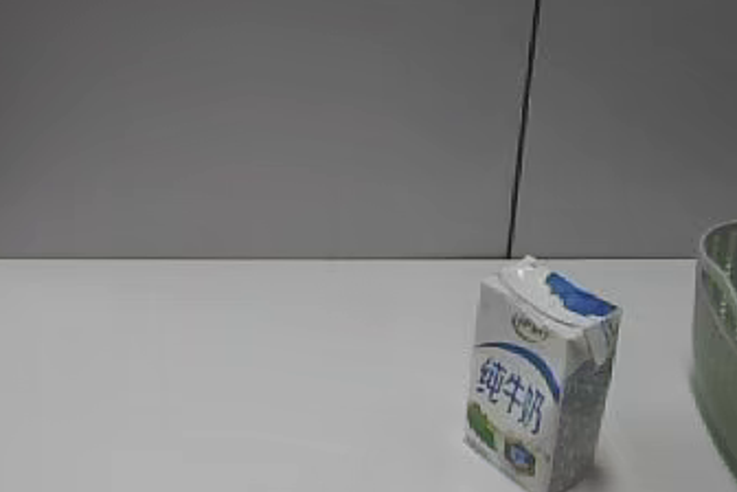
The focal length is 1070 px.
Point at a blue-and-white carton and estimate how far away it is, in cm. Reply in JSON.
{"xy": [547, 334], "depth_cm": 50.7}
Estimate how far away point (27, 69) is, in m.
0.639
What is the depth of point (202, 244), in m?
0.724
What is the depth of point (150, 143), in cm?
67.4
